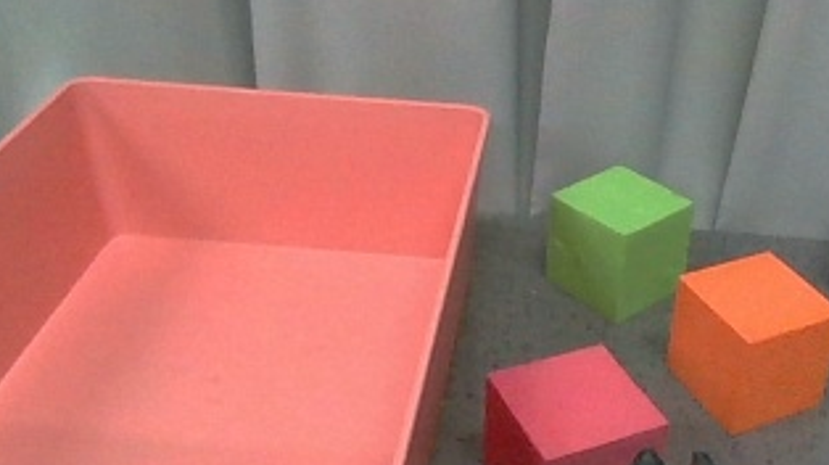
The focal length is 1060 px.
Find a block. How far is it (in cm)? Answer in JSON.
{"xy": [753, 336], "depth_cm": 50.3}
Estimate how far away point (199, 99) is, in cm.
59.5
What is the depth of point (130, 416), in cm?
51.3
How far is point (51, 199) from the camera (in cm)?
56.6
